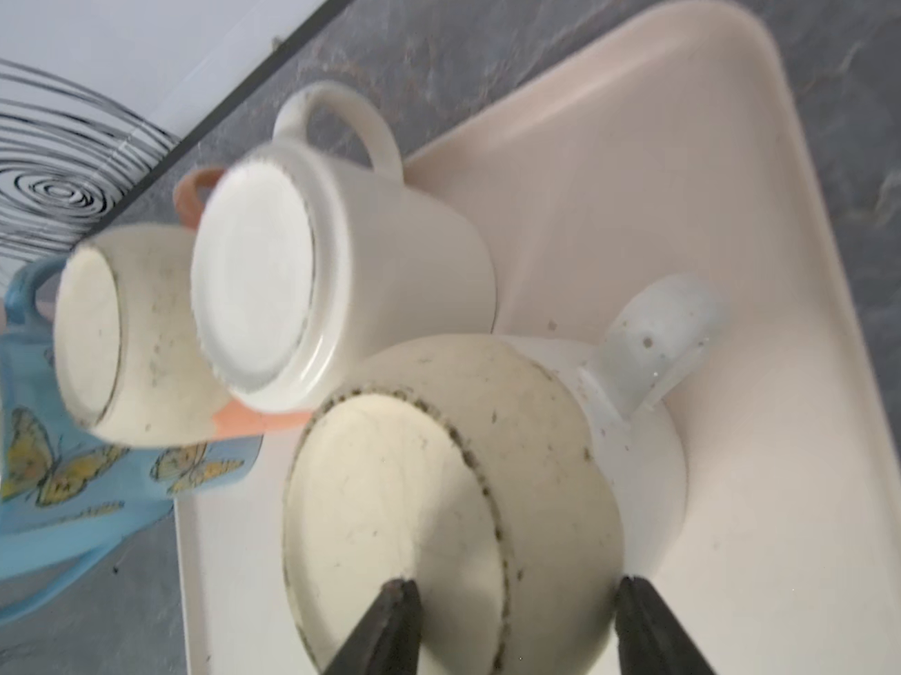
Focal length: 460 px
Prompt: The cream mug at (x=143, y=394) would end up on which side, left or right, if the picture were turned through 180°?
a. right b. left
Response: a

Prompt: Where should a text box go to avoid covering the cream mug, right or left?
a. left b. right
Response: b

